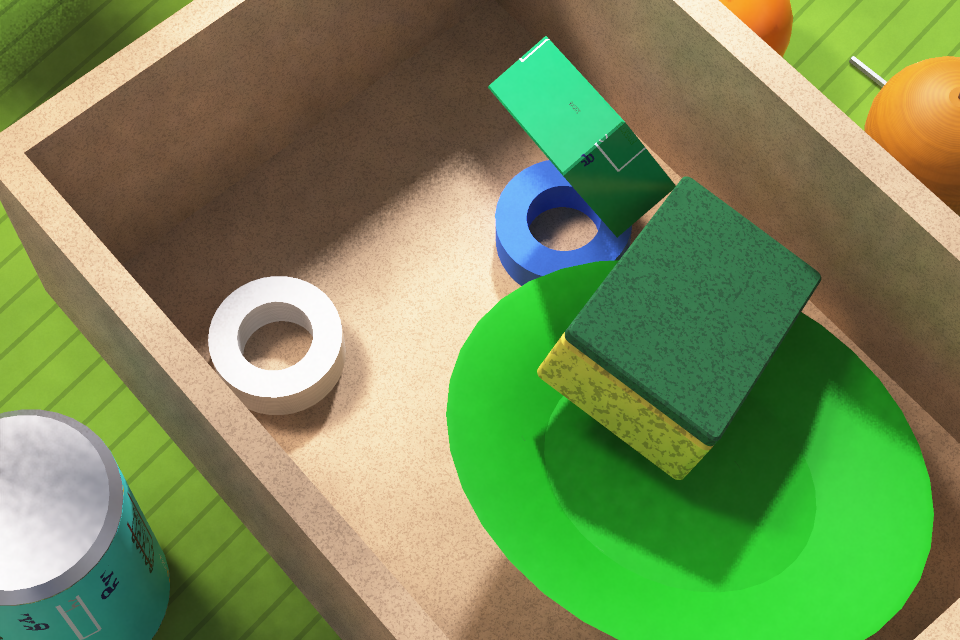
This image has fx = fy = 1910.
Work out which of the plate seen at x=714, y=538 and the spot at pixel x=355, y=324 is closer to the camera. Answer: The plate seen at x=714, y=538.
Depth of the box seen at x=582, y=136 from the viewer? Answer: 72 cm.
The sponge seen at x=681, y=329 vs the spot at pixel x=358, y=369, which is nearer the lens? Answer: The sponge seen at x=681, y=329.
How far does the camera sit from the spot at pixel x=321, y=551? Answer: 66 cm.
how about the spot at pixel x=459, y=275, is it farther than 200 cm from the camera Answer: No.
